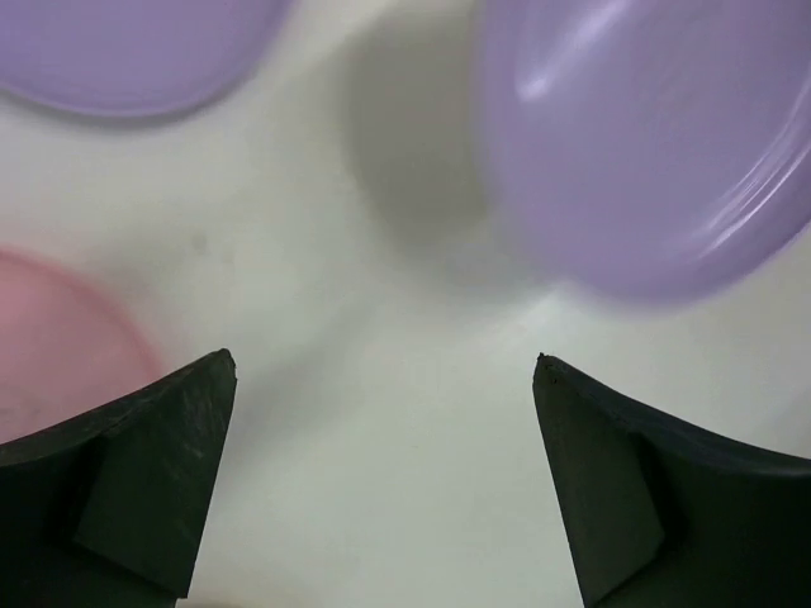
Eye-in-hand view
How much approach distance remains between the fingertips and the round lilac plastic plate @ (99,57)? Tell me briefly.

Around 0.181 metres forward.

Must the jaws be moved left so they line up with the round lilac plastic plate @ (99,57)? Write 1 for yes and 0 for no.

1

